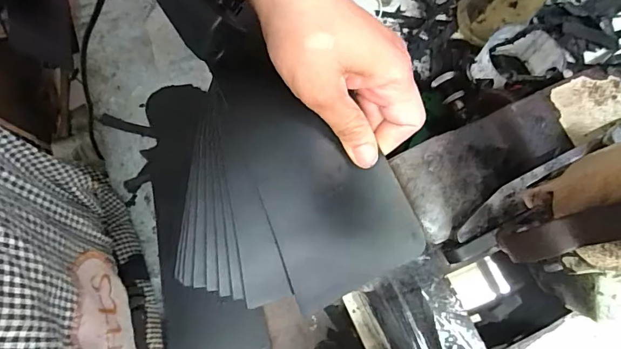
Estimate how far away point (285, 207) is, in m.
0.23
